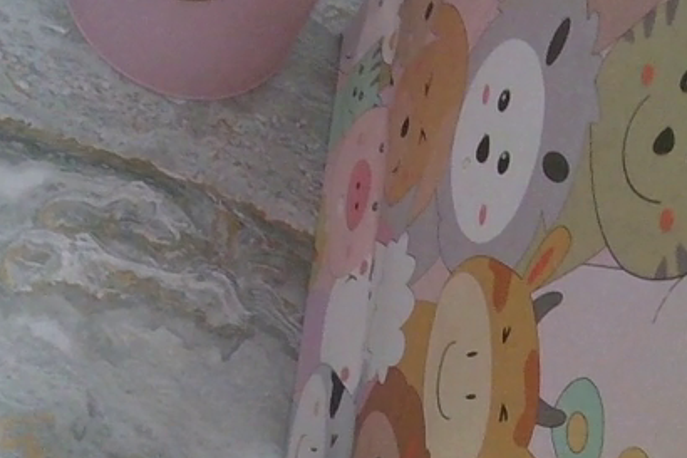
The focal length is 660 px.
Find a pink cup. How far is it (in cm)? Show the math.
Pixel: (208, 49)
Endpoints: (69, 7), (312, 7)
Apparent size = 312 - 69 = 243 px
True size: about 9.8 cm
Distance from the camera = focal length * true size / apparent size = 660 * 9.8 / 243 = 26.6 cm
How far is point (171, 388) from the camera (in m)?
0.263
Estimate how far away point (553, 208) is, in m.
0.137
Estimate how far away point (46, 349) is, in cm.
24.9
